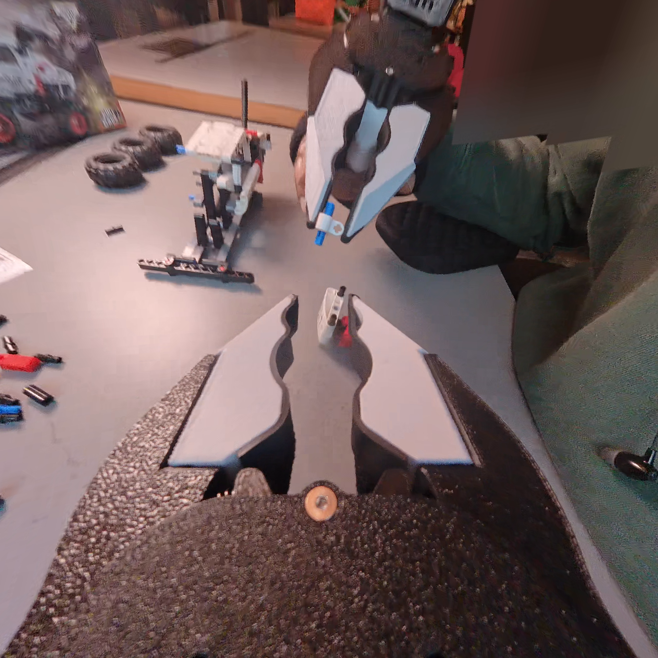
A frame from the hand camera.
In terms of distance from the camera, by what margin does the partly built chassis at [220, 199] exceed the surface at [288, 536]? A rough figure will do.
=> 228 millimetres
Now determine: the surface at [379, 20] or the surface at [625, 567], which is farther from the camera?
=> the surface at [379, 20]
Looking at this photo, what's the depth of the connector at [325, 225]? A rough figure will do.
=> 148 millimetres
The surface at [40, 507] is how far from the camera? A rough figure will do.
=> 141 millimetres
